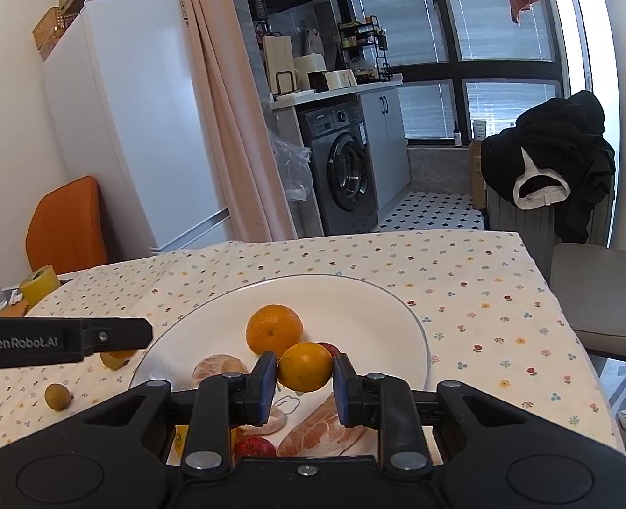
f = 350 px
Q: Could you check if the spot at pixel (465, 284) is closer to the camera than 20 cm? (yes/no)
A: no
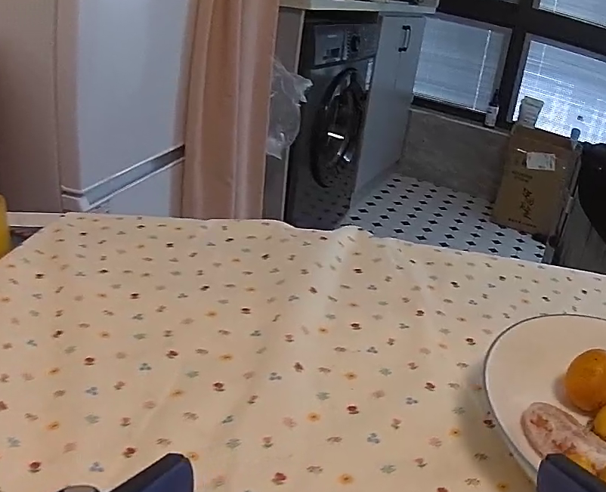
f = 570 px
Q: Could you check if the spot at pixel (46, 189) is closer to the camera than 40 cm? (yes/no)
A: no
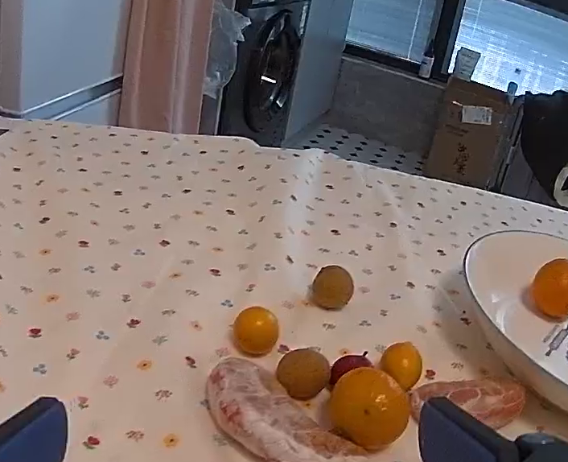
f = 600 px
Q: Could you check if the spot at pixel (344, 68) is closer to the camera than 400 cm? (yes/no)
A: yes
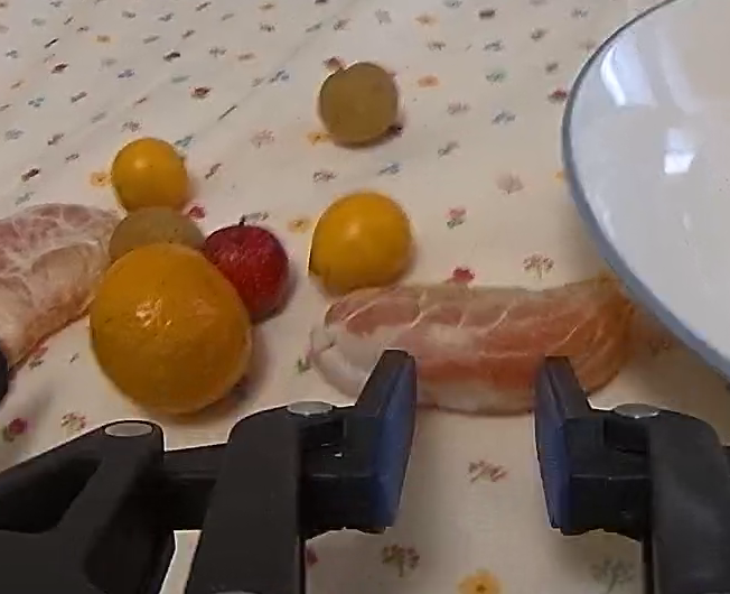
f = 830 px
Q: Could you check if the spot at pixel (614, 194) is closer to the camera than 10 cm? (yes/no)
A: no
